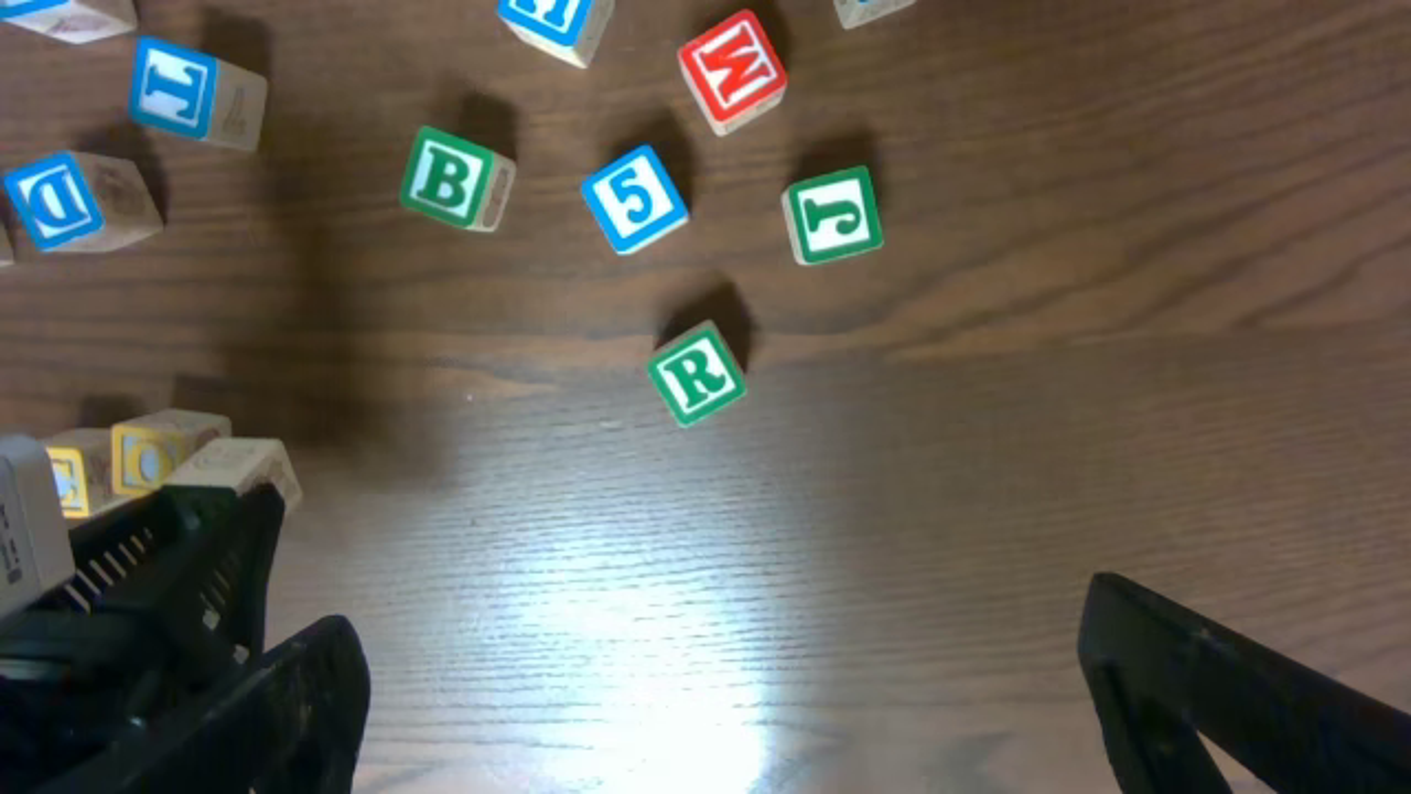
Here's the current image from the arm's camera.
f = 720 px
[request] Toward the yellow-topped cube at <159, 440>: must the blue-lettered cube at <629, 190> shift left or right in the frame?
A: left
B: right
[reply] A: left
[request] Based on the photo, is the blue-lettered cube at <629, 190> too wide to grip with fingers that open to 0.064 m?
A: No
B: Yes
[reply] A: No
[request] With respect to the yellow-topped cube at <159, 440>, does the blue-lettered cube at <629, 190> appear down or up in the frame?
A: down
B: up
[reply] B: up
